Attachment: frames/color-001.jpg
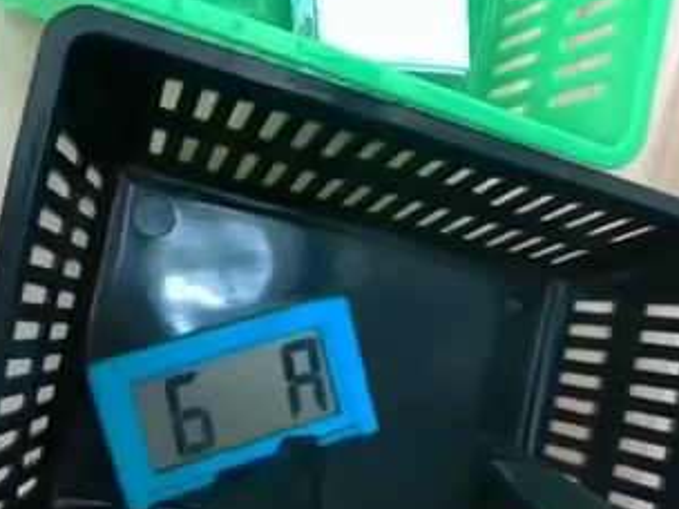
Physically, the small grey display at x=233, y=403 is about 4.5 centimeters in length.
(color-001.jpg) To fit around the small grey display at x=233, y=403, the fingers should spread 2.1 centimeters.
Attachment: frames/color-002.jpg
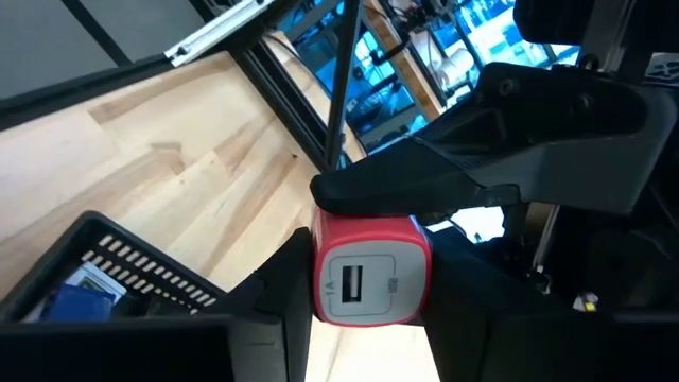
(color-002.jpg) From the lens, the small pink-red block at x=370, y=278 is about 8.6 centimeters away.
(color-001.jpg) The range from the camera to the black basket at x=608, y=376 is 18.9 centimeters.
